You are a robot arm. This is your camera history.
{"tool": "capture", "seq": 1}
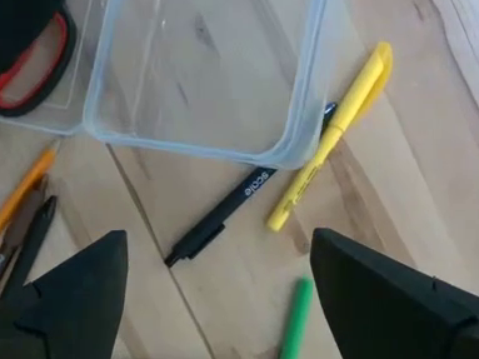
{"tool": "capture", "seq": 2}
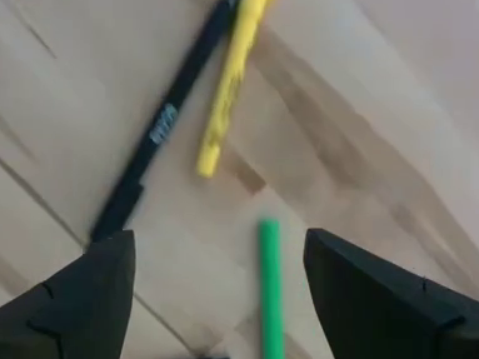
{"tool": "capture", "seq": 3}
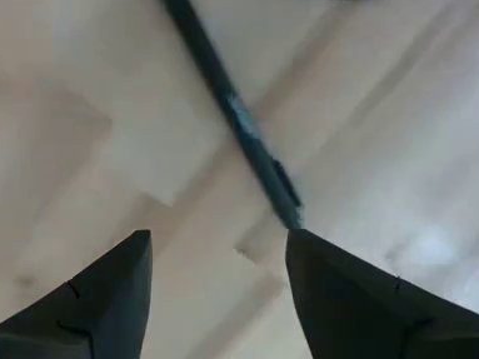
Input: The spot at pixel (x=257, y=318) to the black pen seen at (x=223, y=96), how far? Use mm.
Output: About 131 mm apart.
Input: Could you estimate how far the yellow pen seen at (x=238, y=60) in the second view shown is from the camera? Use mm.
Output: The camera is 188 mm from the yellow pen seen at (x=238, y=60) in the second view shown.
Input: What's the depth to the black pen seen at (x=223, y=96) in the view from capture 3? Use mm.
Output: 184 mm.
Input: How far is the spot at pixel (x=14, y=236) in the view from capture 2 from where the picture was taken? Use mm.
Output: Approximately 188 mm.
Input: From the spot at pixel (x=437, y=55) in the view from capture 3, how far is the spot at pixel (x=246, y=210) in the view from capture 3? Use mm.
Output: Around 118 mm.
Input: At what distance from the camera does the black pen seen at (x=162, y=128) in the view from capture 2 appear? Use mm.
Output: Estimated at 188 mm.
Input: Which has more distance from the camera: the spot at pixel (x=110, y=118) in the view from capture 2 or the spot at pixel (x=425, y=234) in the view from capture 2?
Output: That would be the spot at pixel (x=425, y=234) in the view from capture 2.
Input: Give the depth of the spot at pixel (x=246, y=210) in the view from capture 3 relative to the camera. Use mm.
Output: Maybe 211 mm.
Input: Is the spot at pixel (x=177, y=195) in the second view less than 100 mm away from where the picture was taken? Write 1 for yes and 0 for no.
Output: 0
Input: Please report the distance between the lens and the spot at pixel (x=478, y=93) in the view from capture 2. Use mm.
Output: That's 216 mm.
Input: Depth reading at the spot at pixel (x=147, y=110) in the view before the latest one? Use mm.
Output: It's about 192 mm away.
